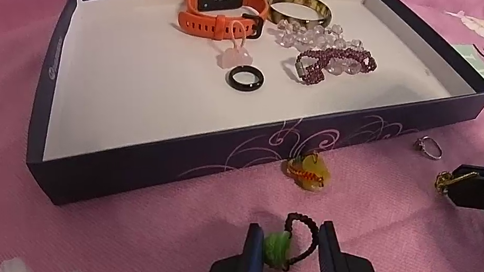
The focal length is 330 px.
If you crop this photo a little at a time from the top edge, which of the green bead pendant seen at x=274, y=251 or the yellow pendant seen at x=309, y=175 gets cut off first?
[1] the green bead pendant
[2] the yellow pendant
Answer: 2
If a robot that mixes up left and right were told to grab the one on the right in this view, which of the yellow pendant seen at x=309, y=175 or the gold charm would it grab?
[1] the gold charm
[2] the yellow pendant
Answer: 2
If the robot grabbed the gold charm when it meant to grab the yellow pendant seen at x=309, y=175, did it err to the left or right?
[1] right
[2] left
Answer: 1
